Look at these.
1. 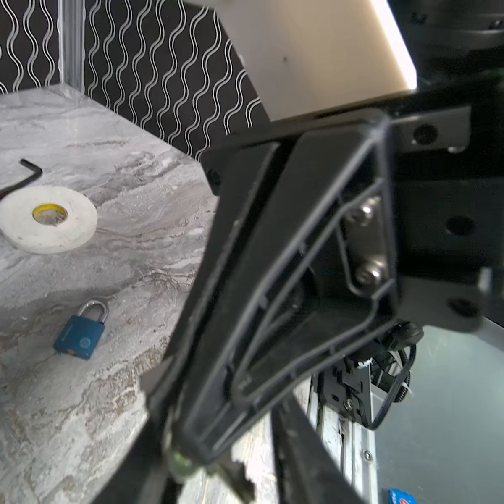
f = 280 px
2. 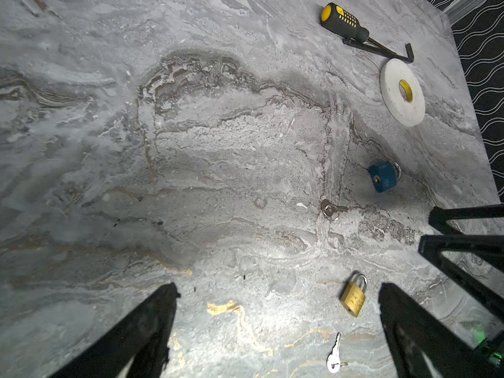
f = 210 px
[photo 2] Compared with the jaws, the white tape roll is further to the right in the image.
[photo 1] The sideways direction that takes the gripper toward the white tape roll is left.
